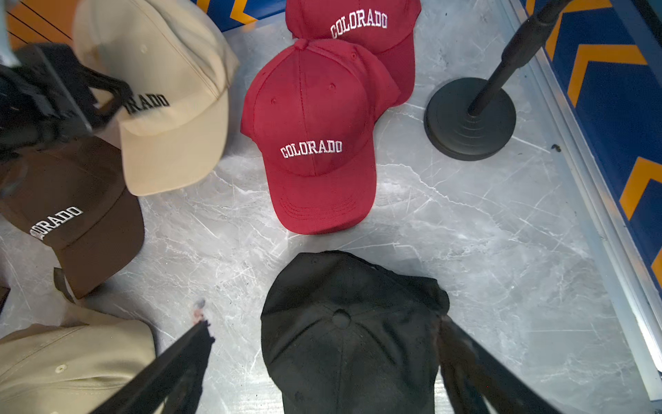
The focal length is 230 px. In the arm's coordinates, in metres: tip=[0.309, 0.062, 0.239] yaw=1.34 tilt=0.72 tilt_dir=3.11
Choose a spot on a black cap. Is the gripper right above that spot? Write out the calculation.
Black cap: pixel (350, 316)
Spot straight below the gripper: (347, 296)
Gap right in the image: about 0.003 m
Gap up in the image: about -0.016 m
Image right, in the arm's axes = (cos(yaw), sin(yaw)) = (cos(1.34), sin(1.34)) = (0.229, 0.973)
Image up, in the arm's axes = (-sin(yaw), cos(yaw)) = (-0.973, 0.229)
Move = gap right * image right + gap up * image up = 0.003 * (0.229, 0.973) + (-0.016) * (-0.973, 0.229) = (0.016, -0.001) m
New position = tip + move = (0.309, 0.062) + (0.016, -0.001) = (0.325, 0.061) m
Distance to move = sqrt(0.016^2 + (-0.001)^2) = 0.016 m
Lined up (within 0.02 m)? 0.016 < 0.02, so yes
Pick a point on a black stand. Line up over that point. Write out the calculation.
Black stand: pixel (470, 118)
Spot straight below the gripper: (347, 296)
Gap right in the image: about 0.162 m
Gap up in the image: about 0.207 m
Image right, in the arm's axes = (cos(yaw), sin(yaw)) = (cos(1.34), sin(1.34)) = (0.229, 0.973)
Image up, in the arm's axes = (-sin(yaw), cos(yaw)) = (-0.973, 0.229)
Move = gap right * image right + gap up * image up = 0.162 * (0.229, 0.973) + 0.207 * (-0.973, 0.229) = (-0.164, 0.205) m
New position = tip + move = (0.309, 0.062) + (-0.164, 0.205) = (0.145, 0.267) m
Distance to move = sqrt((-0.164)^2 + 0.205^2) = 0.263 m
Already lined up (within 0.02 m)? 0.263 >= 0.02, so no
